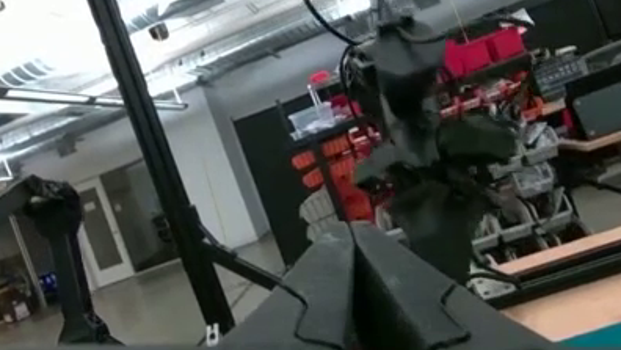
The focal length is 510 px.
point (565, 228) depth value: 2.30 m.
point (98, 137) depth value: 5.09 m.
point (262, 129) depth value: 4.79 m.
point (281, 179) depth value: 4.69 m.
